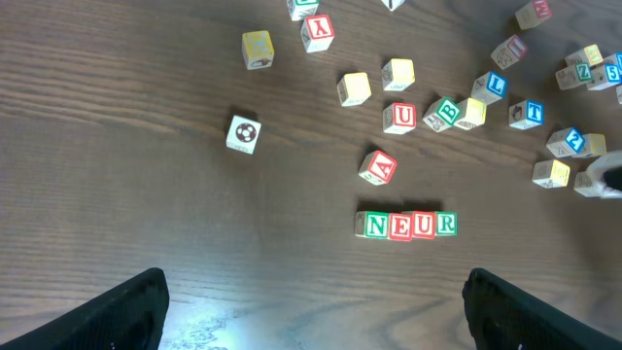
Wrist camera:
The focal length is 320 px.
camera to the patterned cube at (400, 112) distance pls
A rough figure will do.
39 centimeters
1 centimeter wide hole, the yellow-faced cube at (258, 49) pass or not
no
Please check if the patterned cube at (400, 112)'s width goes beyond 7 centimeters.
no
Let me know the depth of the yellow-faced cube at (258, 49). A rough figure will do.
35 centimeters
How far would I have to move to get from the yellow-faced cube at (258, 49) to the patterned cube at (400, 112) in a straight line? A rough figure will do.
18 centimeters
